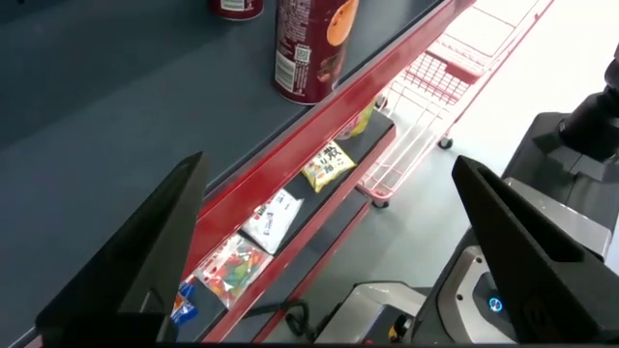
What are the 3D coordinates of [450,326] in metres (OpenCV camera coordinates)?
(0.162, 0.165, 0.360)

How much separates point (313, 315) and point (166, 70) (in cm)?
101.5

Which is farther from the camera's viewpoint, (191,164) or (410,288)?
(410,288)

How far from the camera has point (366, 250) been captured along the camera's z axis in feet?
4.22

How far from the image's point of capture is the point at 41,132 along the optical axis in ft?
0.85

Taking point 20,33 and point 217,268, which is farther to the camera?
point 217,268

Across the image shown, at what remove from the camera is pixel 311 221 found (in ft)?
2.33

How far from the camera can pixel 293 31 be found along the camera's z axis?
0.850 feet

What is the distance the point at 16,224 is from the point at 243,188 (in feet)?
0.51

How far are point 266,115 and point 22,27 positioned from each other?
0.27m

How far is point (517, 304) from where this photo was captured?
9.0cm

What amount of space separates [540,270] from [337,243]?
1.08 m

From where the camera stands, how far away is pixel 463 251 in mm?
420

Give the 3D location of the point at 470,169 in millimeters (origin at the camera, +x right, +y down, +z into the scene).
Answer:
(59, -4, 115)

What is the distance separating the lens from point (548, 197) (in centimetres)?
44.7

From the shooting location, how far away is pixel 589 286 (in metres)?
0.07

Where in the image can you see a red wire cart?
(435, 106)

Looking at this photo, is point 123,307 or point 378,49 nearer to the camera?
point 123,307
